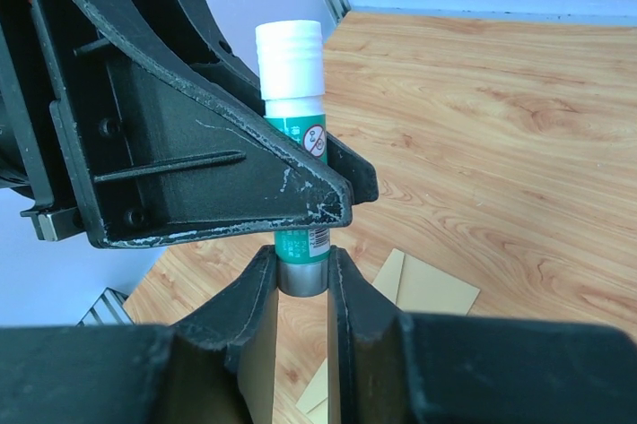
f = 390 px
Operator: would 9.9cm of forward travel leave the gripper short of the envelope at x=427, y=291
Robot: yep
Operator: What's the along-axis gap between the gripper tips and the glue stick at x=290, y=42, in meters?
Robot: 0.024
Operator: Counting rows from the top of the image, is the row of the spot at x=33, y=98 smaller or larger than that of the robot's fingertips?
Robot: smaller
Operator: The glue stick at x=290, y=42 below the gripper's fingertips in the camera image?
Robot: nope
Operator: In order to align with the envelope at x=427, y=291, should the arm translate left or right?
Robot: right
